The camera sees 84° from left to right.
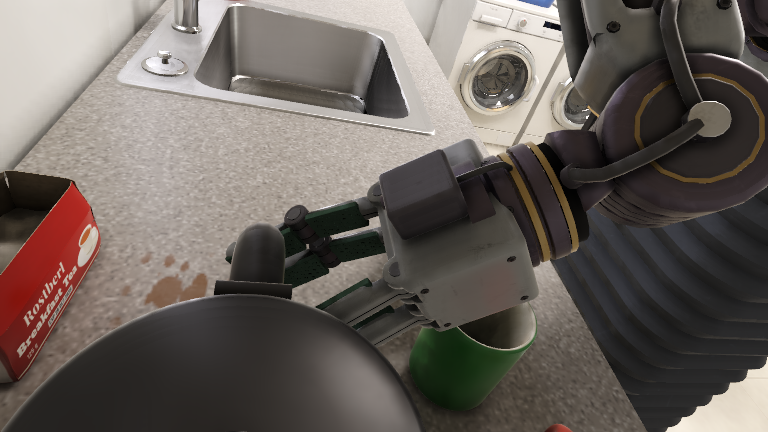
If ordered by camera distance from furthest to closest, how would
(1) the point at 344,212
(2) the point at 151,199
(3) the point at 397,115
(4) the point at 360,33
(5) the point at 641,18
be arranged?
(4) the point at 360,33 → (3) the point at 397,115 → (2) the point at 151,199 → (1) the point at 344,212 → (5) the point at 641,18

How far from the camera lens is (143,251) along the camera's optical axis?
1.344 feet

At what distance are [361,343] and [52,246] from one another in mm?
290

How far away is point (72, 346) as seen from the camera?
32.7 centimetres

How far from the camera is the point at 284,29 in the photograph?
1.07m

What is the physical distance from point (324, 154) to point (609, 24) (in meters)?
0.46

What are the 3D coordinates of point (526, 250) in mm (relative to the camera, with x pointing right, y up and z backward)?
(64, -15, -192)

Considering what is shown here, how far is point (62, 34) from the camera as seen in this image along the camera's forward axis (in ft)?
1.75

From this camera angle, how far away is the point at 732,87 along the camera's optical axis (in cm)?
17.9

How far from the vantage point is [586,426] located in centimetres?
38.5

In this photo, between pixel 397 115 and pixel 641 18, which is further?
pixel 397 115

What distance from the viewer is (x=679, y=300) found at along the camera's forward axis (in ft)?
2.06

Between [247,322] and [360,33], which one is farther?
[360,33]

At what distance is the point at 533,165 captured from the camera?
0.668 ft

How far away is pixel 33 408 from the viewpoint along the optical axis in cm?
11.4

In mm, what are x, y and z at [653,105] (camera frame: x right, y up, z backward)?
(116, 48, -185)

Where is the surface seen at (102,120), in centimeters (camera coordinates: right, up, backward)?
(-36.0, 12.2, -54.8)

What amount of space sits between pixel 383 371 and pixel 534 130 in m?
2.97

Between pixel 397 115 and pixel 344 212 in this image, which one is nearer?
pixel 344 212

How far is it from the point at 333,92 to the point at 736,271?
95.3cm

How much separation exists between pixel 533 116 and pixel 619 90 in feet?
9.22

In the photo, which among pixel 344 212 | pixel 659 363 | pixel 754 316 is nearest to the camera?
pixel 344 212

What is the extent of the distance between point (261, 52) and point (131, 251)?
2.704 feet
